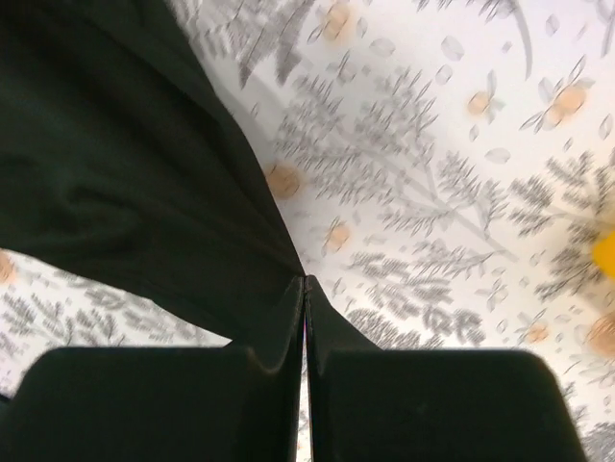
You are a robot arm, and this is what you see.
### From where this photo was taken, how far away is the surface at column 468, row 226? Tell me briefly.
Maybe 8.3 in.

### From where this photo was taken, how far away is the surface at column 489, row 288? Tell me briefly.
Maybe 8.9 in.

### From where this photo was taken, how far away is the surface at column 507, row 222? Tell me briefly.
Maybe 8.2 in.

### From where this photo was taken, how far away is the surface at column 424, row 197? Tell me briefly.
Maybe 8.0 in.

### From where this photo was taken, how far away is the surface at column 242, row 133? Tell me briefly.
Maybe 7.6 in.

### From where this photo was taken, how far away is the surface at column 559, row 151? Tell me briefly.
Maybe 7.4 in.

